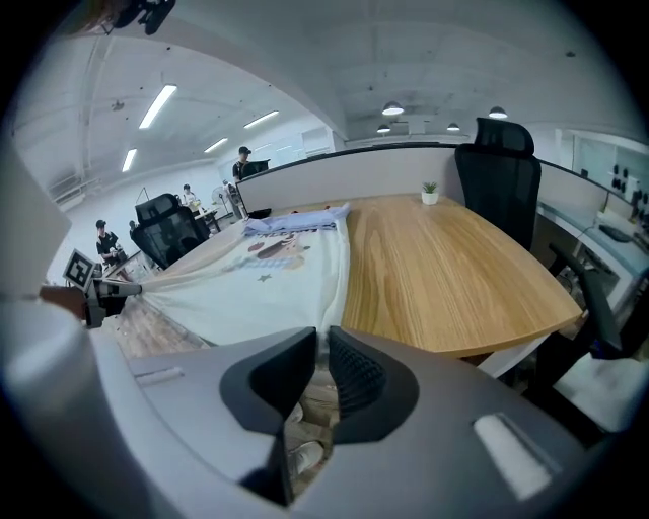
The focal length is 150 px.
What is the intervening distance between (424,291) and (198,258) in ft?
2.345

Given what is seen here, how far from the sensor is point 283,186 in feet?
2.864

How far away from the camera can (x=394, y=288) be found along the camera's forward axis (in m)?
0.223

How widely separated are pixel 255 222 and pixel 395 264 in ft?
1.840

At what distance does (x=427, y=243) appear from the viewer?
0.305 metres

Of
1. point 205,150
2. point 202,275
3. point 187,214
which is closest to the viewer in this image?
point 202,275

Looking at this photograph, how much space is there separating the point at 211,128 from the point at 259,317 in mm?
6697

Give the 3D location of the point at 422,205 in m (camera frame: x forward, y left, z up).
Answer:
(0.537, -0.388, 0.192)

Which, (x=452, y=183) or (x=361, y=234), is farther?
(x=452, y=183)

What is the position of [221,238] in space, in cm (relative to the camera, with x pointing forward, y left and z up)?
(66.2, 50.1, 7.2)

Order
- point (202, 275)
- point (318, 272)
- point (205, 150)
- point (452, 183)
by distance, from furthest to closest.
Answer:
point (205, 150)
point (452, 183)
point (202, 275)
point (318, 272)

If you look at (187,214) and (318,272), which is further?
(187,214)

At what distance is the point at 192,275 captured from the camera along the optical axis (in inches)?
14.69

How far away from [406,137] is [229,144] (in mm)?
6814

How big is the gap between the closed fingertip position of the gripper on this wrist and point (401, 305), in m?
0.143

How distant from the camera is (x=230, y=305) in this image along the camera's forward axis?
0.239 m

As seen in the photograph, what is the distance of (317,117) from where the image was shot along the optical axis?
108.58 inches

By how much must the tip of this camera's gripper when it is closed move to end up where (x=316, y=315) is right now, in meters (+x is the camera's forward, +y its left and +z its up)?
(0.086, 0.003, -0.029)

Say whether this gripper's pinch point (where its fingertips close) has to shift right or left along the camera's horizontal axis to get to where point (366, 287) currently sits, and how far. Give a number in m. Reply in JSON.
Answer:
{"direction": "right", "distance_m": 0.074}

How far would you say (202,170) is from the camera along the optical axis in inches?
177.32

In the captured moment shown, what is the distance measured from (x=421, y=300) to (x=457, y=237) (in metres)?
0.236

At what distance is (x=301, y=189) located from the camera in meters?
0.858

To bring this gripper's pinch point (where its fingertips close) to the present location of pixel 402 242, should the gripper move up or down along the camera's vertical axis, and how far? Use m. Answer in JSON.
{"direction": "up", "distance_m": 0.078}

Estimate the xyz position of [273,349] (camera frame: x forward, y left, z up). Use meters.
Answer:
(0.073, 0.028, -0.052)

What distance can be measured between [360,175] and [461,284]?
0.719 metres

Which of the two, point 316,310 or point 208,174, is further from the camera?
point 208,174

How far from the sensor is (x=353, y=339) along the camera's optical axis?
0.087 meters
